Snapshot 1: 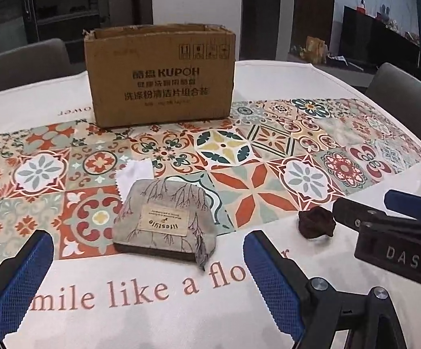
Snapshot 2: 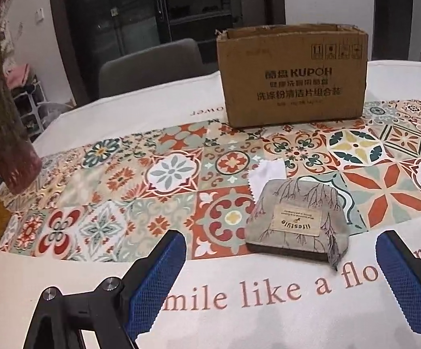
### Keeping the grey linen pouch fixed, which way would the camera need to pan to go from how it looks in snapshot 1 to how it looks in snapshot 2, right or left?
left

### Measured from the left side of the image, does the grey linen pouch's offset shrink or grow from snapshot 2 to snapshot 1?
shrink

